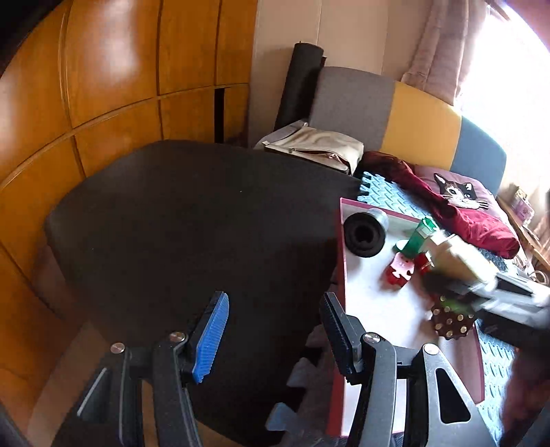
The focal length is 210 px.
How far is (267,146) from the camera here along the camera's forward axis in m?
0.624

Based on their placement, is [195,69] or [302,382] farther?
[195,69]

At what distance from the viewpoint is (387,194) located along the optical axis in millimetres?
407

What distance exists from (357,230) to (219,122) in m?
1.086

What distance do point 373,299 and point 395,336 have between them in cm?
5.1

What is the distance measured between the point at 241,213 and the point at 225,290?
0.145 m

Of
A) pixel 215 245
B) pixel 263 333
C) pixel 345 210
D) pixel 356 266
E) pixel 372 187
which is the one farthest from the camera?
pixel 372 187

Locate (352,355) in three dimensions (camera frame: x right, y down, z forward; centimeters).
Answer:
(3.0, 4.3, 6.7)

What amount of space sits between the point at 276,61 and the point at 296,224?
1.282 m

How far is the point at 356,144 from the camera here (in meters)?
0.699

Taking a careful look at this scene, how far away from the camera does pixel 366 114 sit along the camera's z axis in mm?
799

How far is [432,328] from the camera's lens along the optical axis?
0.184 metres

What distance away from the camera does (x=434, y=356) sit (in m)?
0.054

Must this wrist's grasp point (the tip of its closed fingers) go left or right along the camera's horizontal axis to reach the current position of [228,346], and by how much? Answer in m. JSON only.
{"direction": "left", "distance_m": 0.043}

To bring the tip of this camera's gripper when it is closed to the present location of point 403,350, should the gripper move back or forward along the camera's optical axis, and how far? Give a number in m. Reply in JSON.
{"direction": "back", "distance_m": 0.063}

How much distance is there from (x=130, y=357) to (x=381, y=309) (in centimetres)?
23.0

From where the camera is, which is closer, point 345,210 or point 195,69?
point 345,210

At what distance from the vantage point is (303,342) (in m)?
0.189

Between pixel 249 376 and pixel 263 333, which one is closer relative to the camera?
pixel 249 376

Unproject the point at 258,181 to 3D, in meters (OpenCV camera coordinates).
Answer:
(-0.029, -0.119, 0.416)

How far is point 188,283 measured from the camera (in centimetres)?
23.2

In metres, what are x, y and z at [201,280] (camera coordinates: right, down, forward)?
(-0.084, 0.046, 0.237)

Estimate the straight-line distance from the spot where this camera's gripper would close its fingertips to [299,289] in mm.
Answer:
113

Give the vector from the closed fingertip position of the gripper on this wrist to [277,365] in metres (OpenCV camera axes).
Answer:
(0.004, 0.081, 0.041)

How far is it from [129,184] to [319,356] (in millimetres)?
501

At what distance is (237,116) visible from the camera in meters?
1.155

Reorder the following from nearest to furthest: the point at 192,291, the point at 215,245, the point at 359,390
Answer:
the point at 359,390 < the point at 192,291 < the point at 215,245
